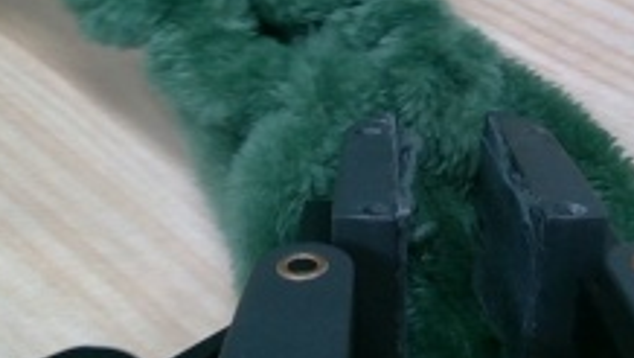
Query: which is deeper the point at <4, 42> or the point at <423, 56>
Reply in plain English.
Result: I think the point at <4, 42>.
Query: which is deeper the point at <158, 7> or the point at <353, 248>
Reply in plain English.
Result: I think the point at <158, 7>.
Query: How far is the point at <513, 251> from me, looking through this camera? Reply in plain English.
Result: It's about 7.6 cm away.
